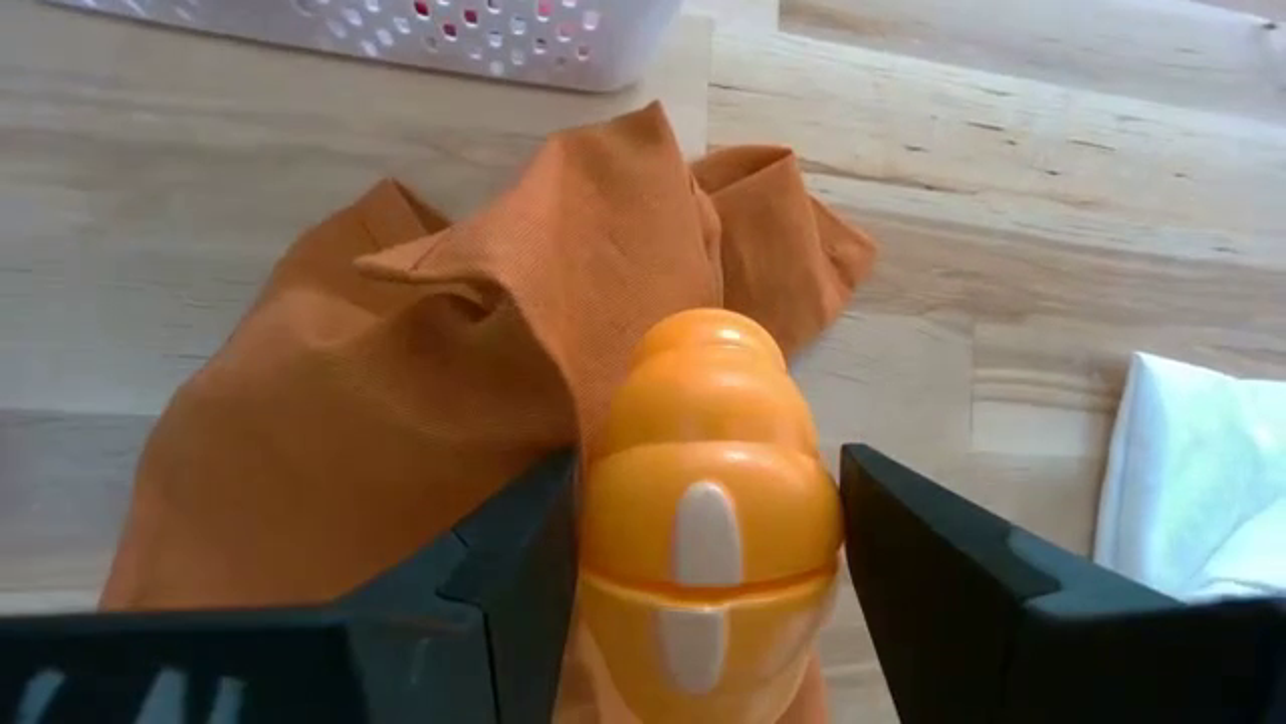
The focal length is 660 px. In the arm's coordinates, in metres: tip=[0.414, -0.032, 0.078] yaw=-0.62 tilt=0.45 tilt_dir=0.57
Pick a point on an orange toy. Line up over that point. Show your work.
Orange toy: at (712, 529)
Spot straight below the gripper: (720, 472)
Error right in the picture ≈ -0.007 m
Error up in the picture ≈ -0.005 m
Picture right, in the arm's axes = (cos(yaw), sin(yaw)) = (cos(-0.62), sin(-0.62)) = (0.814, -0.581)
Picture up, in the arm's axes = (-sin(yaw), cos(yaw)) = (0.581, 0.814)
Move = error right × picture right + error up × picture up = -0.007 × (0.814, -0.581) + (-0.005) × (0.581, 0.814) = (-0.009, 0.000) m
Goal = tip + move = (0.414, -0.032) + (-0.009, 0.000) = (0.405, -0.032) m
Distance to move = √((-0.009)² + 0.000²) = 0.009 m
Lined up already (within 0.02 m)? 0.009 < 0.02, so yes
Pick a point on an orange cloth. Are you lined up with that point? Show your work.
Orange cloth: at (416, 363)
Spot straight below the gripper: (720, 472)
Error right in the picture ≈ -0.055 m
Error up in the picture ≈ 0.021 m
Picture right, in the arm's axes = (cos(yaw), sin(yaw)) = (cos(-0.62), sin(-0.62)) = (0.814, -0.581)
Picture up, in the arm's axes = (-sin(yaw), cos(yaw)) = (0.581, 0.814)
Move = error right × picture right + error up × picture up = -0.055 × (0.814, -0.581) + 0.021 × (0.581, 0.814) = (-0.033, 0.049) m
Goal = tip + move = (0.414, -0.032) + (-0.033, 0.049) = (0.381, 0.017) m
Distance to move = √((-0.033)² + 0.049²) = 0.059 m
Lined up (within 0.02 m)? 0.059 ≥ 0.02, so no
